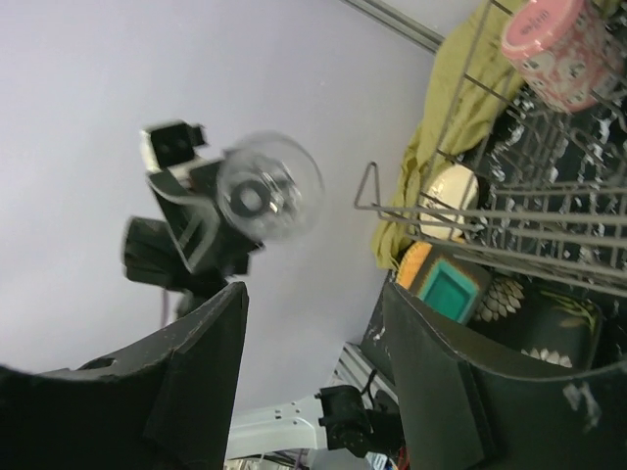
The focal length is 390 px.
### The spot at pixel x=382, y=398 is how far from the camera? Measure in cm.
69.8 centimeters, roughly.

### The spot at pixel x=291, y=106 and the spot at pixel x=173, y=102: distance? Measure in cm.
My estimate is 23.8 centimeters.

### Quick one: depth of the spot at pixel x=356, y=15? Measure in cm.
Roughly 83.1 centimeters.

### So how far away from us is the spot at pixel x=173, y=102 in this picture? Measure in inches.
Its depth is about 29.7 inches.

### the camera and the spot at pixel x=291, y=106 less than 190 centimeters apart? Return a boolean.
True

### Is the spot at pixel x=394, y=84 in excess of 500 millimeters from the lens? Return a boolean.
True

